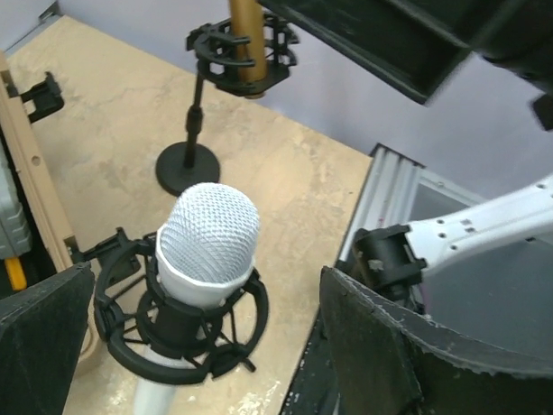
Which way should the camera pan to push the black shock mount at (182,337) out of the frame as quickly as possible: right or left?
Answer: right
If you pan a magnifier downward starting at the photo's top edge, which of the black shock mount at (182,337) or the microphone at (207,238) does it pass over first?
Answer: the microphone
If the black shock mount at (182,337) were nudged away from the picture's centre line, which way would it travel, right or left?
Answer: left
